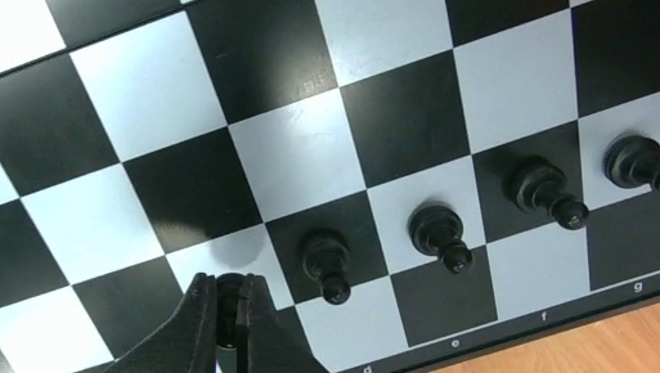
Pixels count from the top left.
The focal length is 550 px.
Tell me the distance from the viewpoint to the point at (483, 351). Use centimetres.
19.8cm
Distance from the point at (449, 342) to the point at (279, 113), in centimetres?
10.1cm
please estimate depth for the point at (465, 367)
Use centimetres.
22.4cm
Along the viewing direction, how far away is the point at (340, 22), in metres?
0.145m
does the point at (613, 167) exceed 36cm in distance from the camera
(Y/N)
N
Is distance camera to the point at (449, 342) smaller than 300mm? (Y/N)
Y
